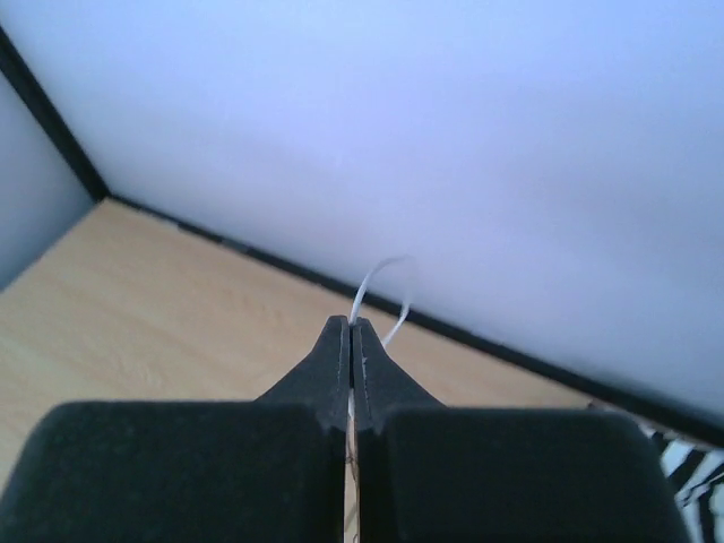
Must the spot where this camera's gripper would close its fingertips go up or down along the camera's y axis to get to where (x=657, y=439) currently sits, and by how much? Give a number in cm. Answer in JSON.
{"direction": "down", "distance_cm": 16.6}

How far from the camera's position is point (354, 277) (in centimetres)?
72.9

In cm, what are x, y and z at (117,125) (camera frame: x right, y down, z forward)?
(-38.8, -23.4, 69.0)

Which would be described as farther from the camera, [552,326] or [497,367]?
[497,367]

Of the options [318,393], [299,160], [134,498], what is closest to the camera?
[134,498]

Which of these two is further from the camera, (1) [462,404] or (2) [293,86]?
(1) [462,404]

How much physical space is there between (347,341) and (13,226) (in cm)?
90.1

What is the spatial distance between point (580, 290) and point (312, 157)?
14.17 inches

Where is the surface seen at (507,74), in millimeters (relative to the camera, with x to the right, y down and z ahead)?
(117, -164, 361)

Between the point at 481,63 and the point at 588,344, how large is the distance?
408 mm

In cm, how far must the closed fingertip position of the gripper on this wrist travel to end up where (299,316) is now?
56.3

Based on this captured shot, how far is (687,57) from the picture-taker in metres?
0.30

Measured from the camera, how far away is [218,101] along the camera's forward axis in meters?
0.54

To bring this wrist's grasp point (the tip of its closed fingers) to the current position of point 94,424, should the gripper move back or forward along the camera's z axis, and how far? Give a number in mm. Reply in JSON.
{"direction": "back", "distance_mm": 116}

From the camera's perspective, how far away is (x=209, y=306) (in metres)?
0.72

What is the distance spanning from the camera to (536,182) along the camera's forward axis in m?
0.43

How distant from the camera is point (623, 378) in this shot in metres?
0.61

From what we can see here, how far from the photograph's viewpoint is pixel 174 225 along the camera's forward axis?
820 millimetres

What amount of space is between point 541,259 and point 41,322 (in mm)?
755

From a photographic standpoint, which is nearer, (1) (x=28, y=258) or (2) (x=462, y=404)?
(2) (x=462, y=404)

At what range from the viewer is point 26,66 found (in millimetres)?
677

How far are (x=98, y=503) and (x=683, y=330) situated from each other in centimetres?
60.8

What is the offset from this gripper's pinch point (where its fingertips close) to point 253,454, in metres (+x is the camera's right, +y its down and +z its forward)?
(-0.002, -0.005, -0.117)

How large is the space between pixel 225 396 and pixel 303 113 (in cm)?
39.8

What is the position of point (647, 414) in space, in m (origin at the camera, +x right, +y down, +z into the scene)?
(0.392, 0.194, 0.608)

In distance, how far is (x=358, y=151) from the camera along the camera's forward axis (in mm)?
506

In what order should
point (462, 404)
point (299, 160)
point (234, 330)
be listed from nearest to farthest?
1. point (299, 160)
2. point (462, 404)
3. point (234, 330)
